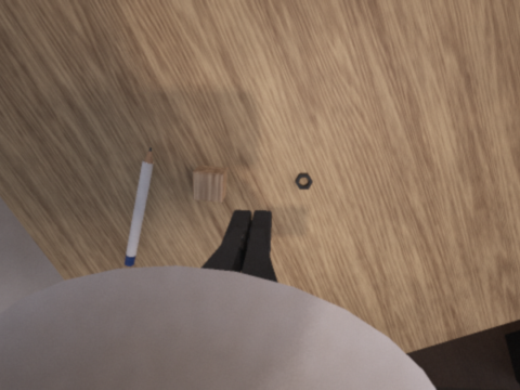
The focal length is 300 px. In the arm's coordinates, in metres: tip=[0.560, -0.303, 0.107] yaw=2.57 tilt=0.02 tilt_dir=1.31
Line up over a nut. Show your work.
Nut: at (303, 185)
Going straight down, the gripper lands at: (263, 160)
Gap right in the picture ≈ 0.035 m
Gap up in the picture ≈ -0.020 m
Picture right, in the arm's axes = (cos(yaw), sin(yaw)) = (cos(2.57), sin(2.57)) = (-0.841, 0.541)
Picture up, in the arm's axes = (-sin(yaw), cos(yaw)) = (-0.541, -0.841)
Move = gap right × picture right + gap up × picture up = 0.035 × (-0.841, 0.541) + (-0.020) × (-0.541, -0.841) = (-0.019, 0.036) m
Target = tip + move = (0.560, -0.303) + (-0.019, 0.036) = (0.541, -0.267) m
Distance to move = √((-0.019)² + 0.036²) = 0.041 m
Lined up before the move (within 0.02 m)? 0.041 ≥ 0.02, so no
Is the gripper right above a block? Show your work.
Block: at (209, 183)
Going straight down, the gripper lands at: (263, 160)
Gap right in the picture ≈ -0.041 m
Gap up in the picture ≈ -0.013 m
Picture right, in the arm's axes = (cos(yaw), sin(yaw)) = (cos(2.57), sin(2.57)) = (-0.841, 0.541)
Picture up, in the arm's axes = (-sin(yaw), cos(yaw)) = (-0.541, -0.841)
Move = gap right × picture right + gap up × picture up = -0.041 × (-0.841, 0.541) + (-0.013) × (-0.541, -0.841) = (0.042, -0.011) m
Target = tip + move = (0.560, -0.303) + (0.042, -0.011) = (0.602, -0.314) m
Distance to move = √(0.042² + (-0.011)²) = 0.043 m
Lined up (within 0.02 m)? 0.043 ≥ 0.02, so no
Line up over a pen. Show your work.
Pen: at (139, 208)
Going straight down, the gripper lands at: (263, 160)
Gap right in the picture ≈ -0.107 m
Gap up in the picture ≈ -0.042 m
Picture right, in the arm's axes = (cos(yaw), sin(yaw)) = (cos(2.57), sin(2.57)) = (-0.841, 0.541)
Picture up, in the arm's axes = (-sin(yaw), cos(yaw)) = (-0.541, -0.841)
Move = gap right × picture right + gap up × picture up = -0.107 × (-0.841, 0.541) + (-0.042) × (-0.541, -0.841) = (0.113, -0.023) m
Target = tip + move = (0.560, -0.303) + (0.113, -0.023) = (0.673, -0.326) m
Distance to move = √(0.113² + (-0.023)²) = 0.115 m
Lined up before the move (within 0.02 m)? 0.115 ≥ 0.02, so no
